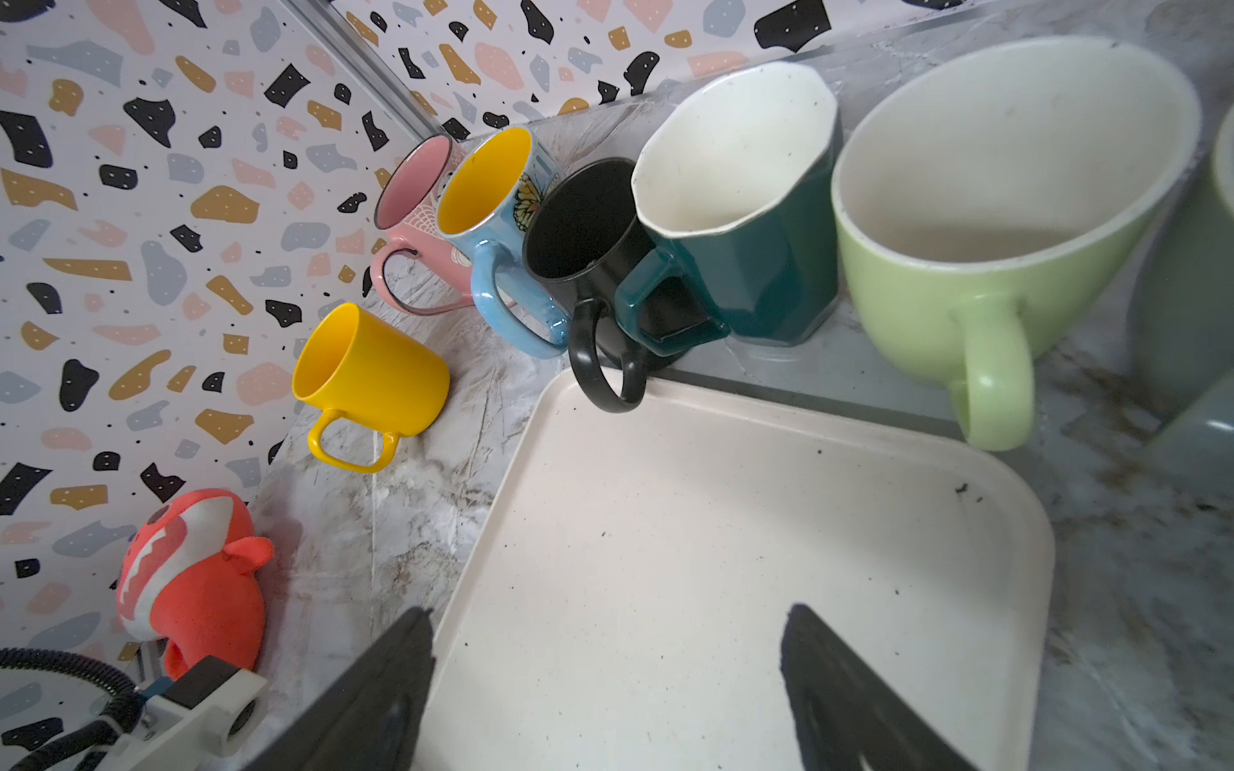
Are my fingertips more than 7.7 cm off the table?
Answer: Yes
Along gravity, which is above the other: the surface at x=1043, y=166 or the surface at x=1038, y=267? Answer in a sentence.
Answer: The surface at x=1038, y=267 is higher.
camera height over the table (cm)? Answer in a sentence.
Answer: The camera is at 23.2 cm.
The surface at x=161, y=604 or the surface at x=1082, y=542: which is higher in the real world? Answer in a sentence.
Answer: The surface at x=161, y=604 is higher.
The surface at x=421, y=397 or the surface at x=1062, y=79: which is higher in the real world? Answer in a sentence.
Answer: It's the surface at x=1062, y=79.
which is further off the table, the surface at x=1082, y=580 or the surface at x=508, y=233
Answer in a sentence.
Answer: It's the surface at x=508, y=233.
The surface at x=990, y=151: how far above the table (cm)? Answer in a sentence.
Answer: It's 7.5 cm up.
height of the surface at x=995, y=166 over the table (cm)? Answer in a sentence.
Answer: Its height is 6.9 cm.
